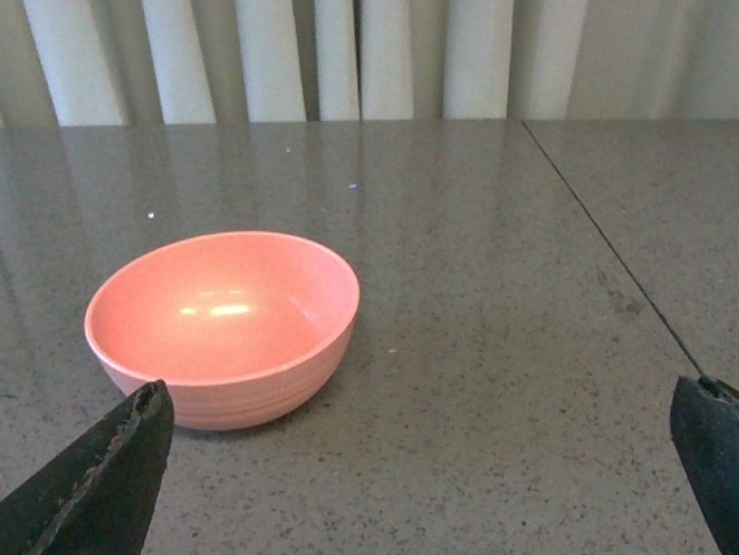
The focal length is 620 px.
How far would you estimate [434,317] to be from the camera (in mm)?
384

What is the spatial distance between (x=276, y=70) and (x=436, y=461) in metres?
0.518

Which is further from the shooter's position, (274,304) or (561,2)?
(561,2)

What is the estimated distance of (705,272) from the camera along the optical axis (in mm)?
430

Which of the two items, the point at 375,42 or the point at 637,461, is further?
the point at 375,42

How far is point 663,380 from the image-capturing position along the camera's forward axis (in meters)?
0.335

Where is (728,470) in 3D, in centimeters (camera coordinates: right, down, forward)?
(5.1, 2.7, 8.9)

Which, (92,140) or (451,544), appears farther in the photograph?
(92,140)

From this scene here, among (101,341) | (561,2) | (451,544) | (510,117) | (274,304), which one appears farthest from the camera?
(510,117)

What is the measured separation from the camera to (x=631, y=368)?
1.127 feet

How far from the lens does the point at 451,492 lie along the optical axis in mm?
273

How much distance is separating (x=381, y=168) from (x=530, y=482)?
37.2 cm

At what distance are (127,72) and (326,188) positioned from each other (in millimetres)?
327

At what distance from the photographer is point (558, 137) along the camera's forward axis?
66.2cm

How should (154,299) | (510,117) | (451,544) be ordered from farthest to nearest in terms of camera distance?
(510,117) → (154,299) → (451,544)

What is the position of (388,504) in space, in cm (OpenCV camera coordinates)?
(0.8, 9.7, 26.7)

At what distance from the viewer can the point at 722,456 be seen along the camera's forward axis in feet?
0.294

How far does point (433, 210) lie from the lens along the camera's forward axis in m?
0.513

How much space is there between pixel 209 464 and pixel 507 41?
22.23 inches

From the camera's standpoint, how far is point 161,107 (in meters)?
0.710

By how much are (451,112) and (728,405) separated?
0.668 metres

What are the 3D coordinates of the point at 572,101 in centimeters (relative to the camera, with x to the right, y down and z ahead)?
(23.8, -20.7, 72.1)

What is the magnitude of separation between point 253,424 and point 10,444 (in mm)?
121
